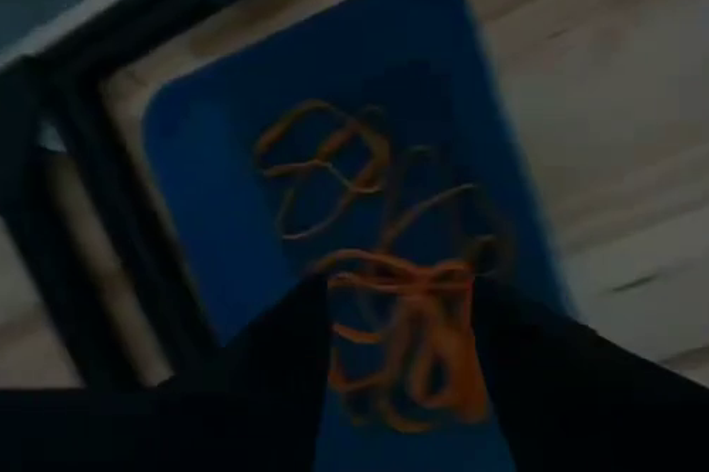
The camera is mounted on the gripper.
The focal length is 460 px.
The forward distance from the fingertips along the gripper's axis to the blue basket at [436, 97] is 12.1 centimetres.
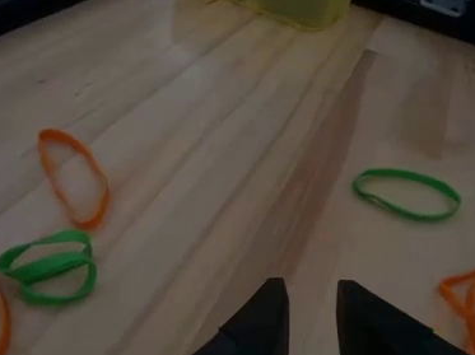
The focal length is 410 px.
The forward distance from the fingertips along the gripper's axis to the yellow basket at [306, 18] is 36.1 centimetres.
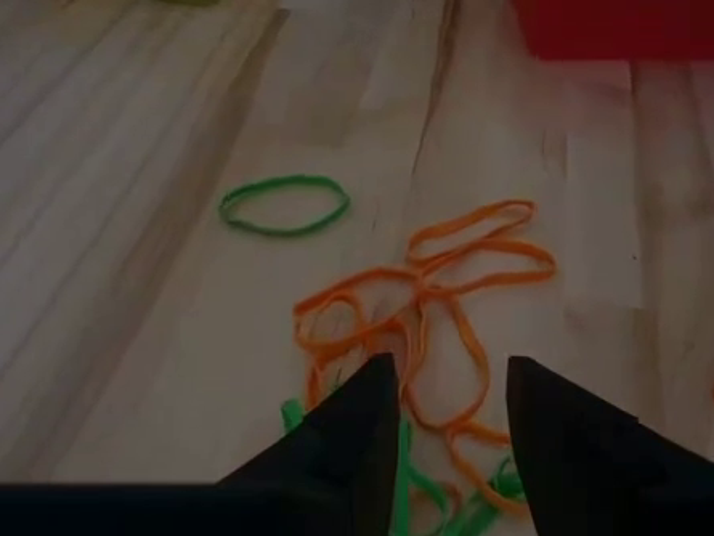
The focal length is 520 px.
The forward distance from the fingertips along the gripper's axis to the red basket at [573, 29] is 31.0 centimetres.
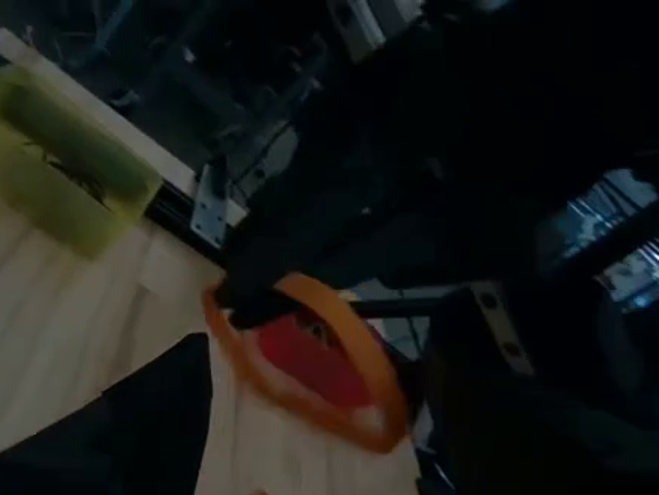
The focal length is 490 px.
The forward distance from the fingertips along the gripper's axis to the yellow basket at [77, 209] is 34.8 centimetres.
